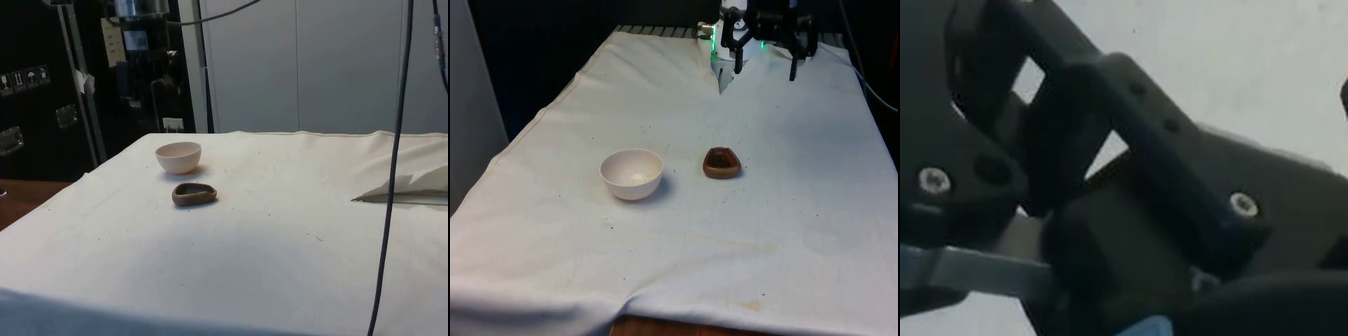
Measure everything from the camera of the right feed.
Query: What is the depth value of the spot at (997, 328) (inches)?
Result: 26.0
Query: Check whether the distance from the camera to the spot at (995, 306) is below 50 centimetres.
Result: No
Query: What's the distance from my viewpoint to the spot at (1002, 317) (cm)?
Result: 65.5
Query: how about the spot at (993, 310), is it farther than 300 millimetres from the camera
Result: Yes
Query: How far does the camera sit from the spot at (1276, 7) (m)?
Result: 0.505
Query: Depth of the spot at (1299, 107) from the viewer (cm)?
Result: 54.6
